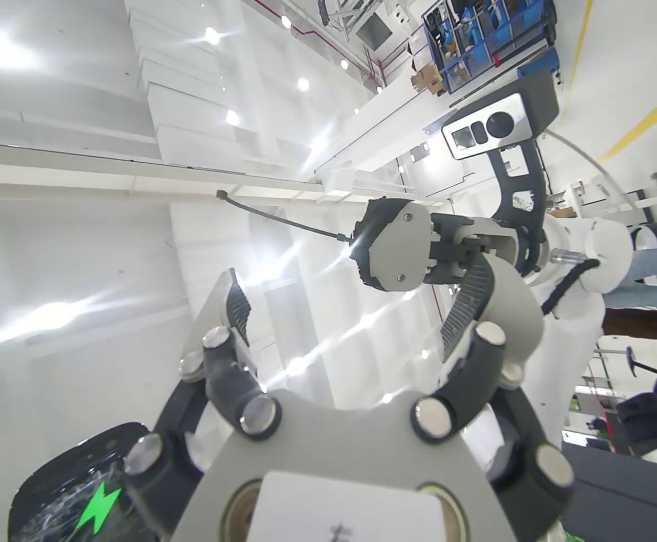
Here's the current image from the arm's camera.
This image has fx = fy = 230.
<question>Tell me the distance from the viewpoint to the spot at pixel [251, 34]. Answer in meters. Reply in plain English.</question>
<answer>Somewhere near 5.08 m.</answer>
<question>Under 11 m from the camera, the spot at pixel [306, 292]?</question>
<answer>yes</answer>
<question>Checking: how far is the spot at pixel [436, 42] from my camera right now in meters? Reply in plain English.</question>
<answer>Roughly 3.62 m.</answer>
